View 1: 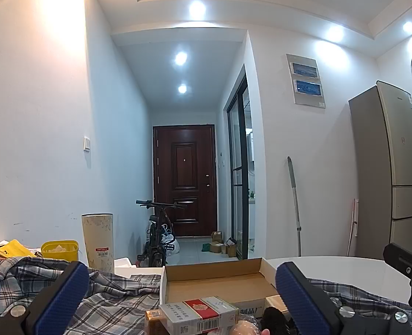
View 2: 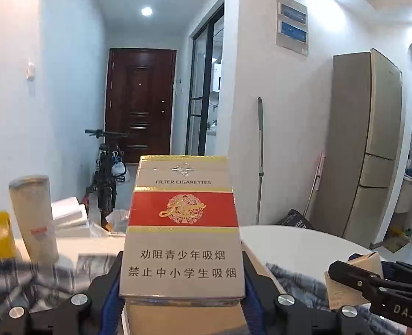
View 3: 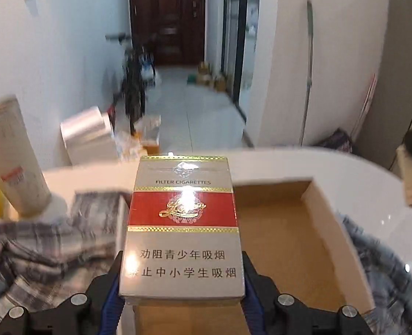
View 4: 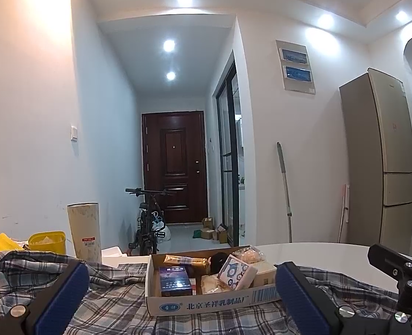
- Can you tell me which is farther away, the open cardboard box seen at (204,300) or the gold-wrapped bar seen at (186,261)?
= gold-wrapped bar
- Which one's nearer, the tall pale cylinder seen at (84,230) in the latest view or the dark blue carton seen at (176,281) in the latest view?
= dark blue carton
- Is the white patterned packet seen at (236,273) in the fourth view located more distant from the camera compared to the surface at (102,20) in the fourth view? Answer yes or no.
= No.
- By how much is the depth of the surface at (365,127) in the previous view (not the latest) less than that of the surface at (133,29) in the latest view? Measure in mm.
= 331
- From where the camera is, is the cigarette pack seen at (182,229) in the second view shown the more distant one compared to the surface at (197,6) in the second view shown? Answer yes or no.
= No.
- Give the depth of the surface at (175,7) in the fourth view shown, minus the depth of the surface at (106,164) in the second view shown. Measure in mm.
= -595
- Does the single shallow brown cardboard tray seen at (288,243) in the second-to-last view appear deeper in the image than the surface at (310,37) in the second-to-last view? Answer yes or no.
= No.
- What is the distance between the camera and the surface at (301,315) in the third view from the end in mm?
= 61
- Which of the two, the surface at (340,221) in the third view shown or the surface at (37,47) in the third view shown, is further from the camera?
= surface at (37,47) in the third view shown
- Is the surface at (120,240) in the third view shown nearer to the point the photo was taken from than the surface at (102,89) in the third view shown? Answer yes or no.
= Yes.
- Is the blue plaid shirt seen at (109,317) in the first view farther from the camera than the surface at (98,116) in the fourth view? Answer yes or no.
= No.
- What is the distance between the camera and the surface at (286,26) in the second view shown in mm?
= 1453
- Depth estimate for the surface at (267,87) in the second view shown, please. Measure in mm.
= 1544
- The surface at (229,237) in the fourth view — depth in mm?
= 2942
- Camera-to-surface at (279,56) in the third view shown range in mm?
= 1197
